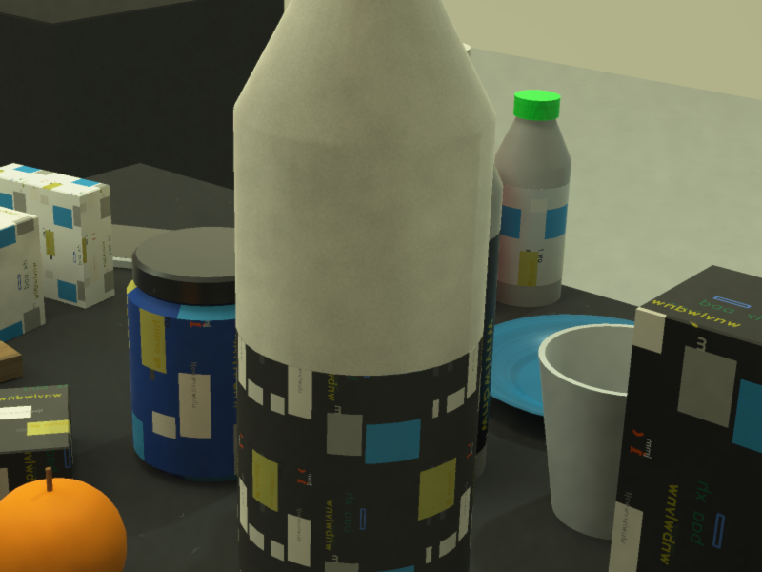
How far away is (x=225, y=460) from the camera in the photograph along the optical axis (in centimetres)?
67.4

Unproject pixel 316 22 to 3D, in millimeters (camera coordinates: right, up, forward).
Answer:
(-20, 82, 423)

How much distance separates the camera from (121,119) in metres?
2.65

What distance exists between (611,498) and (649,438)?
0.412 feet

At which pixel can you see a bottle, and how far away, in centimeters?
[532,202], 88.5 centimeters

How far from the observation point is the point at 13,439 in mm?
653

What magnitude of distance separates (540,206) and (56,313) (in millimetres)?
322

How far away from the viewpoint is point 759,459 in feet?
1.59

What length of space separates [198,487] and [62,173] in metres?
1.98

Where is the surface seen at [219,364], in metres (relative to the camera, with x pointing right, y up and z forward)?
(-0.078, -0.038, 0.654)

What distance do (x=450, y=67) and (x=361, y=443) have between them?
0.13 metres

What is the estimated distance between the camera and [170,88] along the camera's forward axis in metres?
2.74

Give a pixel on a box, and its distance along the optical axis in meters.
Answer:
(66, 231), 0.873 meters

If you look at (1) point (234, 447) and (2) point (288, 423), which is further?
(1) point (234, 447)

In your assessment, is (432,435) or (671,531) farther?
(671,531)

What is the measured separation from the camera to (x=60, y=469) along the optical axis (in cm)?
65.0

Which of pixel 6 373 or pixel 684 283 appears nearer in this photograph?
pixel 684 283

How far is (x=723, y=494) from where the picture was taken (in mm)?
499

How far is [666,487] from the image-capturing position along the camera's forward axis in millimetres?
514
